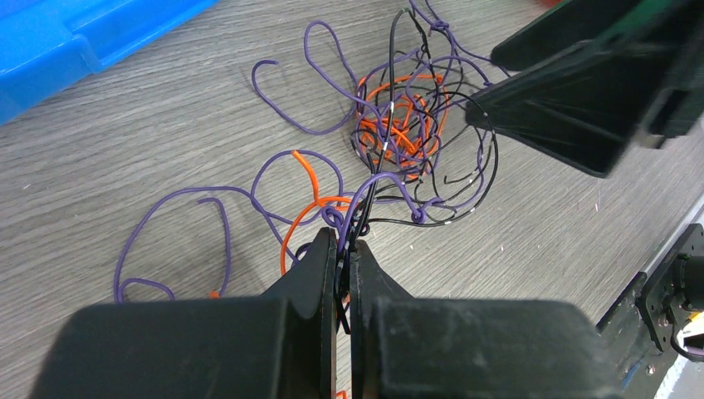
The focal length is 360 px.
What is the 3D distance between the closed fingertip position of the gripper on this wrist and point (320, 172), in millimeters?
86

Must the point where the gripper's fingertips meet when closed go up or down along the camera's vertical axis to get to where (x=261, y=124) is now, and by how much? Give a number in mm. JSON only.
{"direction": "up", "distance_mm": 63}

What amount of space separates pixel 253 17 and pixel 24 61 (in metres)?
0.128

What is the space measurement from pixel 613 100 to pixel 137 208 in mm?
228

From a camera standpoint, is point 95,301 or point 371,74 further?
point 371,74

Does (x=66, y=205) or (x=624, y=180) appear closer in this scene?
(x=66, y=205)

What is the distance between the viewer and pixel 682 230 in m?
0.472

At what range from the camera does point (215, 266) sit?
7.46 inches

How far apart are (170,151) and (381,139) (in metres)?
0.130

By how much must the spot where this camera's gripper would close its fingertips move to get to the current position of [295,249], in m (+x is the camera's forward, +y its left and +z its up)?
(0.063, 0.030, -0.011)

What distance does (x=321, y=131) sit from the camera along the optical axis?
22.9 centimetres

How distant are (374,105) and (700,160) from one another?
1.887 feet

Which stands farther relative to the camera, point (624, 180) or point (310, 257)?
point (624, 180)

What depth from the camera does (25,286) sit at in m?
0.152

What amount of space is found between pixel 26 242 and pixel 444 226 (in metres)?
0.240

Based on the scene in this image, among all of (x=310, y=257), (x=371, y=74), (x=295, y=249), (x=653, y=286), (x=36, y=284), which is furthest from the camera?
(x=653, y=286)

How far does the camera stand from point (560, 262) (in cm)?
33.5

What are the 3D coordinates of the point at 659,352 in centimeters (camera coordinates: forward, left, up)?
(40.0, -34.6, -17.0)

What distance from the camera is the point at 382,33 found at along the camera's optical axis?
26.2cm

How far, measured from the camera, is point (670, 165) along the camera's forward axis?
47.9 cm

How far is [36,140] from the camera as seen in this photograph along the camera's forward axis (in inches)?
6.26

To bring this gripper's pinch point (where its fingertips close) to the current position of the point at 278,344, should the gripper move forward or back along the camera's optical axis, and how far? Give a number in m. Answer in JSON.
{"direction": "back", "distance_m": 0.110}

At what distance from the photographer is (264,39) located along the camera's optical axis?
0.713 ft

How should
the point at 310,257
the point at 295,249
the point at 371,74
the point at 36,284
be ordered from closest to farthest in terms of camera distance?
the point at 310,257
the point at 36,284
the point at 295,249
the point at 371,74

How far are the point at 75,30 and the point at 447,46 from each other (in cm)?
25.4

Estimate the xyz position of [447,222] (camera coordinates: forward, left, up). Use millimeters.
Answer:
(269, -72, -16)

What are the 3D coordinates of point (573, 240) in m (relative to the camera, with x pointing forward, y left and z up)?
(0.349, -0.217, -0.039)
